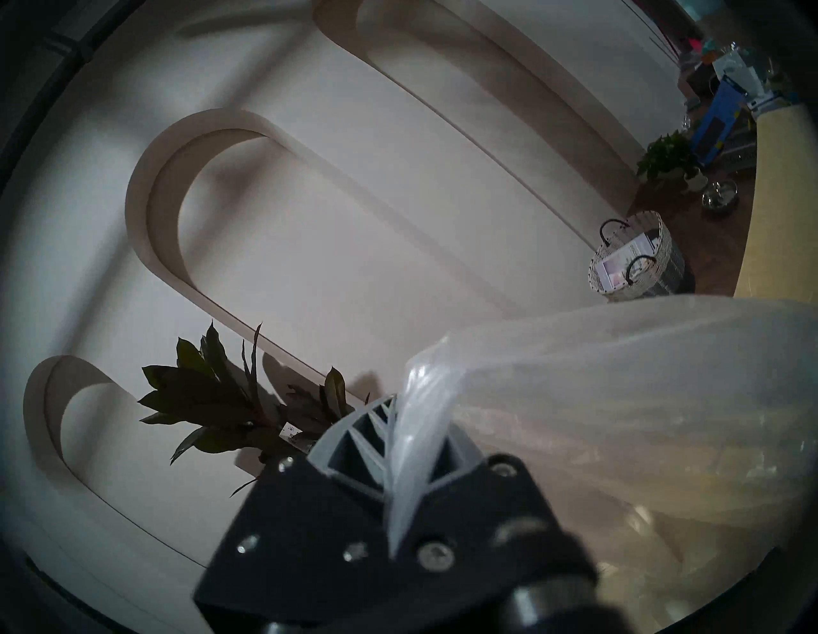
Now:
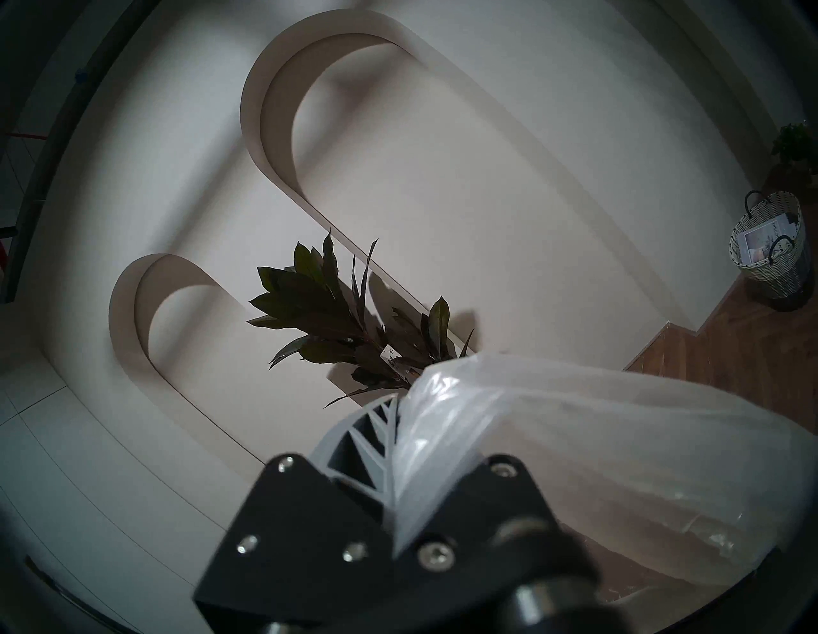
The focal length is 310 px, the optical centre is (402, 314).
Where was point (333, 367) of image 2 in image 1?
[238, 453]
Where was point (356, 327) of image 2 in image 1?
[252, 411]
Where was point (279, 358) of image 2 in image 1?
[178, 453]
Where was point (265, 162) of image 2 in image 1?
[153, 258]
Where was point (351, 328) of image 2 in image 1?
[247, 413]
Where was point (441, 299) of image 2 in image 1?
[333, 369]
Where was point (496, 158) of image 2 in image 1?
[371, 235]
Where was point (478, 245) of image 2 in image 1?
[366, 312]
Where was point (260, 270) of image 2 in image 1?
[145, 369]
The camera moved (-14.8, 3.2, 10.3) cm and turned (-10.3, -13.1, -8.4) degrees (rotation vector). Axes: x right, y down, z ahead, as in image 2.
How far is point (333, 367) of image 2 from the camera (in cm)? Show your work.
Same point in image 1: (238, 453)
Lens distortion: too large to triangulate
Estimated depth ≈ 135.6 cm
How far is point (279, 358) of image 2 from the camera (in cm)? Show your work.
Same point in image 1: (178, 453)
Lens distortion: too large to triangulate
Estimated depth ≈ 109.3 cm
